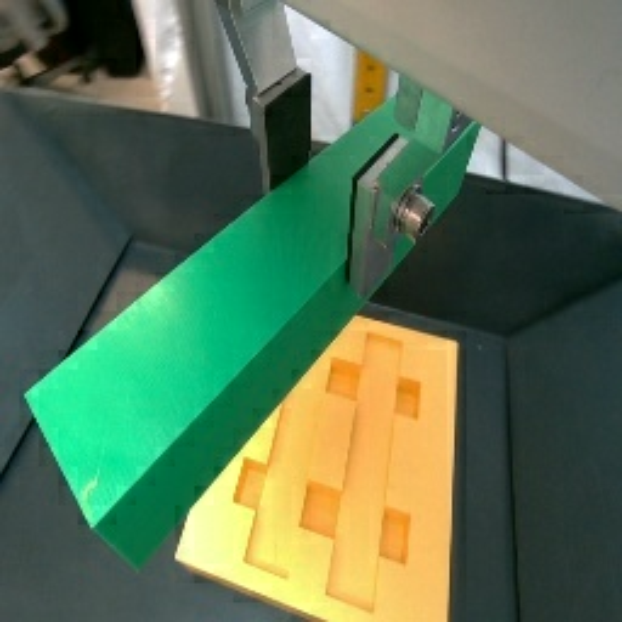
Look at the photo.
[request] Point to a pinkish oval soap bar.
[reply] This photo doesn't show any pinkish oval soap bar.
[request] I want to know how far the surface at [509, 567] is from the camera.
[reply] That's 36.5 centimeters.
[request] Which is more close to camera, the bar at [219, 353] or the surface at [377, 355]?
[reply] The bar at [219, 353] is closer to the camera.
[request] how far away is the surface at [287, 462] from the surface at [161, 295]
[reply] Roughly 27.9 centimeters.
